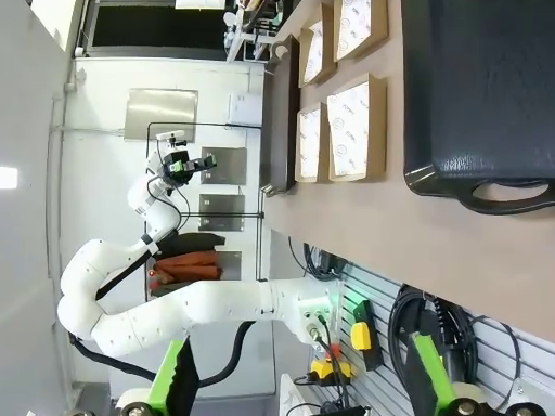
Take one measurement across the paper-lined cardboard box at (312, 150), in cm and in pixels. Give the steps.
Actual size: about 15.5 cm
Edges: (312, 106), (312, 182)
Size in pixels = 182 - 106 = 76 px
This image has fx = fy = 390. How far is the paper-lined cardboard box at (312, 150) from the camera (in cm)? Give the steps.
Distance from the camera = focal length * actual size / size in pixels = 390 * 15.5 / 76 = 79.5 cm
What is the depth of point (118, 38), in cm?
389.6
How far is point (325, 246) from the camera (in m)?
0.730
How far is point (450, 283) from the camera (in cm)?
39.2
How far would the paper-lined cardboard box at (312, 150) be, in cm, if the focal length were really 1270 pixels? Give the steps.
Distance from the camera = focal length * actual size / size in pixels = 1270 * 15.5 / 76 = 259.0 cm
